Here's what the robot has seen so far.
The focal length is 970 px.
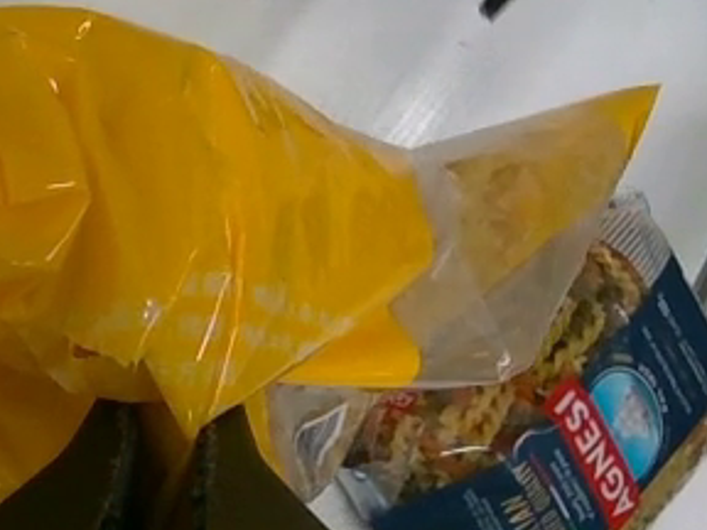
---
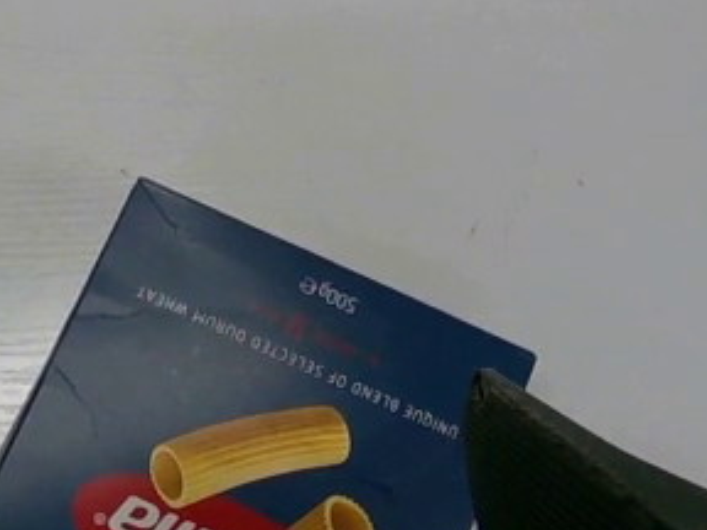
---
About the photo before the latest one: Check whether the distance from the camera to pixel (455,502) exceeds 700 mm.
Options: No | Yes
No

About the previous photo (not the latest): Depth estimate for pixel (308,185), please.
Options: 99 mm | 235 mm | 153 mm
153 mm

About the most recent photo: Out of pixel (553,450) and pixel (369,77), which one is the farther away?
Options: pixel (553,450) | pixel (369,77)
pixel (369,77)

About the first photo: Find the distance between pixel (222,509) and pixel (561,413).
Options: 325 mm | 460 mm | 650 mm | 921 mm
325 mm

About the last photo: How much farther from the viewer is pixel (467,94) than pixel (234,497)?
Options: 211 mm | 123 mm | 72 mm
123 mm

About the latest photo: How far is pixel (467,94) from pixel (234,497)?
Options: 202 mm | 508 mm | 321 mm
202 mm

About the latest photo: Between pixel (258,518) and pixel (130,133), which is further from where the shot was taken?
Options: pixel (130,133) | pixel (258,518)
pixel (130,133)

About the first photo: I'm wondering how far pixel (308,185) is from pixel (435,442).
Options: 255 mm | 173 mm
255 mm

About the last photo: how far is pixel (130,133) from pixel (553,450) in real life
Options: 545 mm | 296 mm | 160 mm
296 mm

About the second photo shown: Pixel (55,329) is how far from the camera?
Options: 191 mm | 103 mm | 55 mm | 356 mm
356 mm

